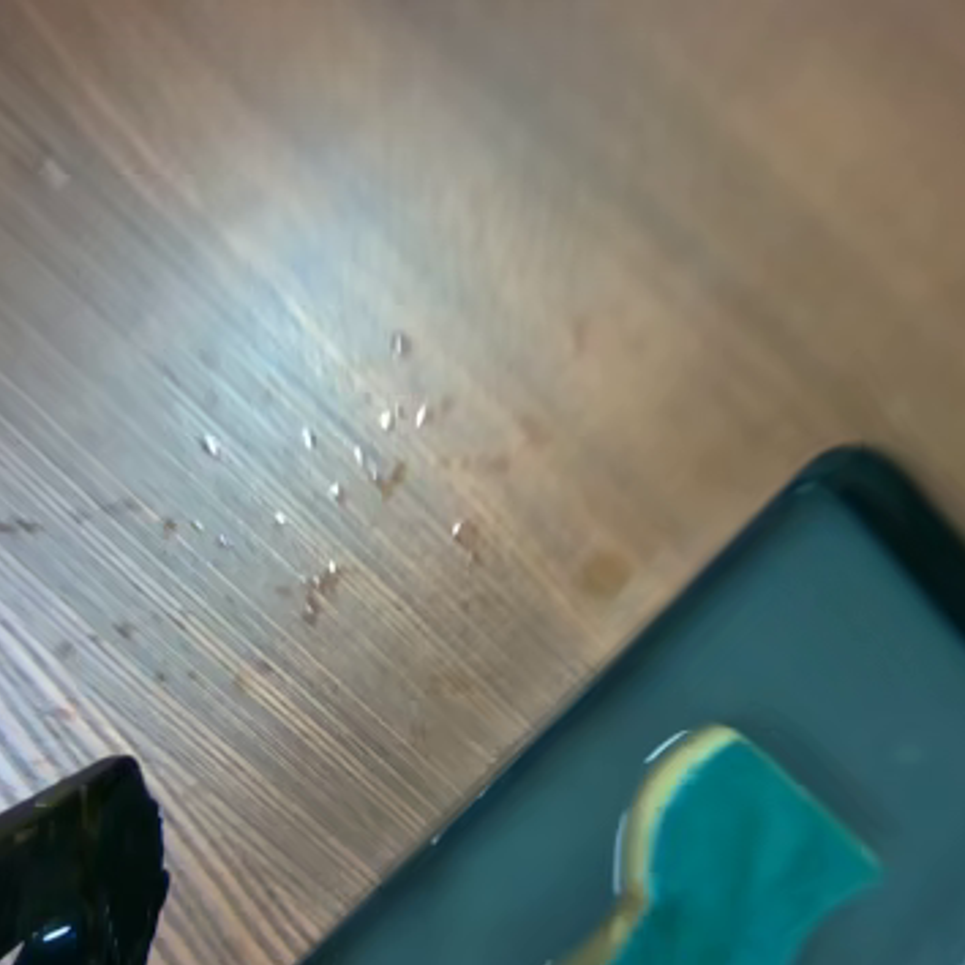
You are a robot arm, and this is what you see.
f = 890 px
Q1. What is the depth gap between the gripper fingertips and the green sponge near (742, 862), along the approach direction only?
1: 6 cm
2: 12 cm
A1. 2

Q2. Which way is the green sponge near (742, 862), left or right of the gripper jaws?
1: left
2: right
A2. 2

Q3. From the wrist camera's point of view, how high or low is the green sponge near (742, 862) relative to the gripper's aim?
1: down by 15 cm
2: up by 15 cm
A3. 1

